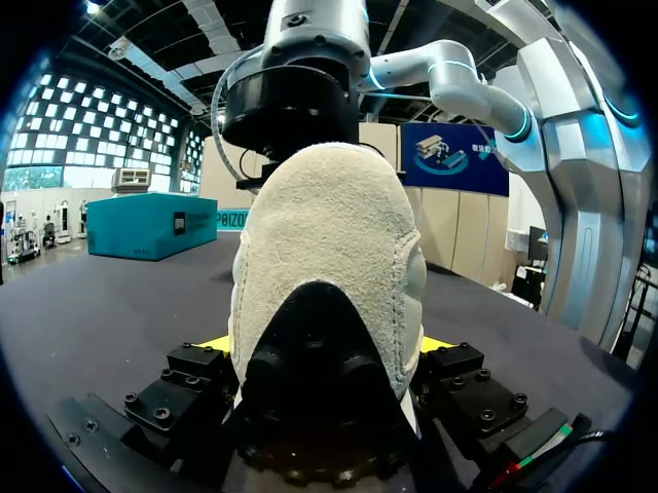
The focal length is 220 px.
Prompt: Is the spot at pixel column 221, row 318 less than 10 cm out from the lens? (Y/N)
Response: N

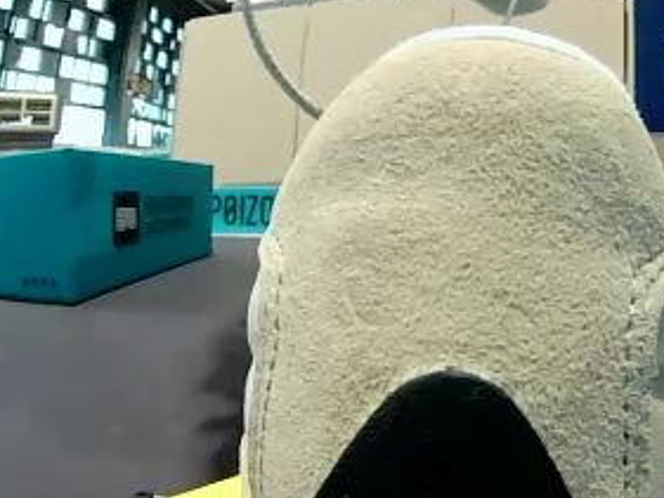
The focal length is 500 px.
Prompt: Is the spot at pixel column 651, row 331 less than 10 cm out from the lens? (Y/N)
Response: Y

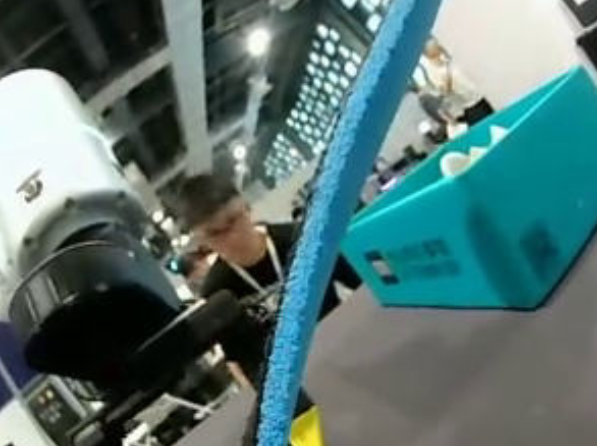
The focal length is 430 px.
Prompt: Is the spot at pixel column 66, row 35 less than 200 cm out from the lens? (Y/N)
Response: N

